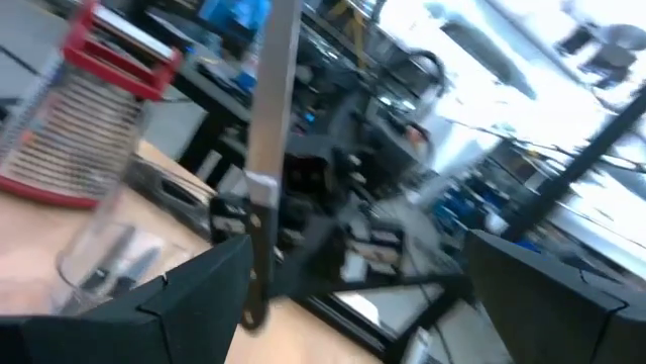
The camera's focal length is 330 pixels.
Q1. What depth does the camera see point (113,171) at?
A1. Approx. 45.9 centimeters.

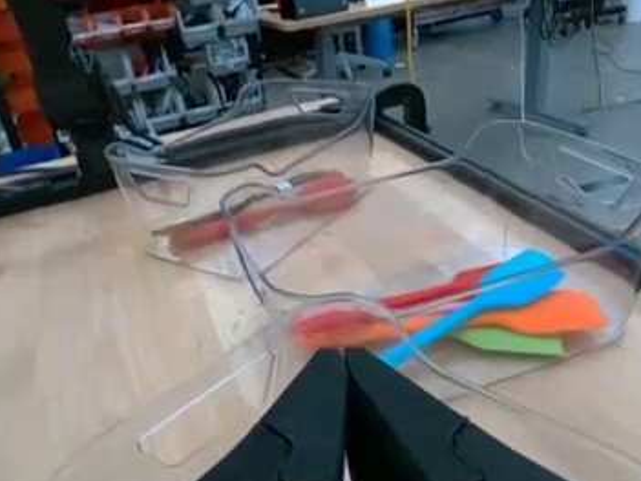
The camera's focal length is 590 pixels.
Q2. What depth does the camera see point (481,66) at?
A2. Approx. 409.6 centimeters.

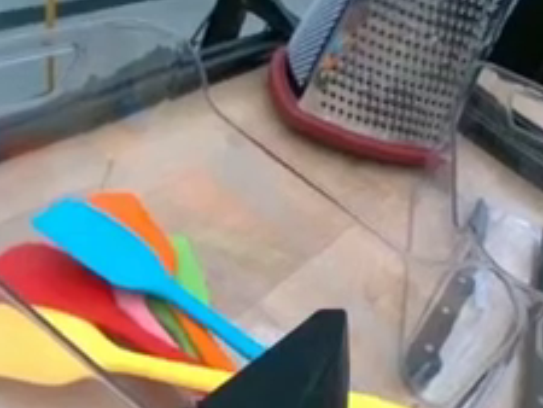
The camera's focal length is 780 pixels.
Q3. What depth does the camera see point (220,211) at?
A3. Approx. 49.4 centimeters.

